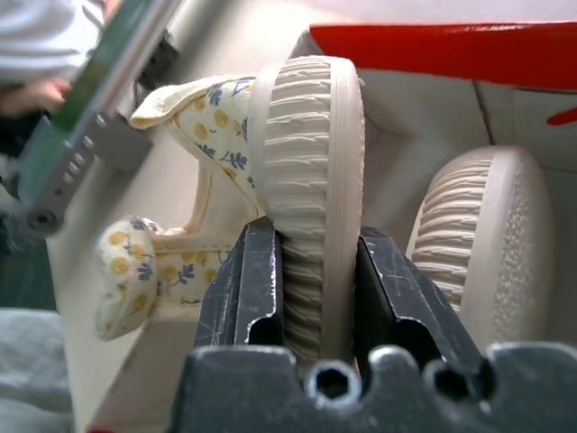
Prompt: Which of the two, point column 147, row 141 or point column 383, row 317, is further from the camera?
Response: Point column 147, row 141

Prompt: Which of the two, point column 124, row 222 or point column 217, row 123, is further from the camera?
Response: Point column 124, row 222

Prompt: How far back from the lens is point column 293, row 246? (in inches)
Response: 3.1 in

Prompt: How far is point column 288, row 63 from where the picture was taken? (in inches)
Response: 3.5 in

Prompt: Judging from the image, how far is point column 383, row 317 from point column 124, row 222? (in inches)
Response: 4.7 in

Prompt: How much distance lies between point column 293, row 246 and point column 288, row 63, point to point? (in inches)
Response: 1.8 in

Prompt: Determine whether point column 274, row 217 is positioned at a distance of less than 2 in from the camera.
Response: Nope

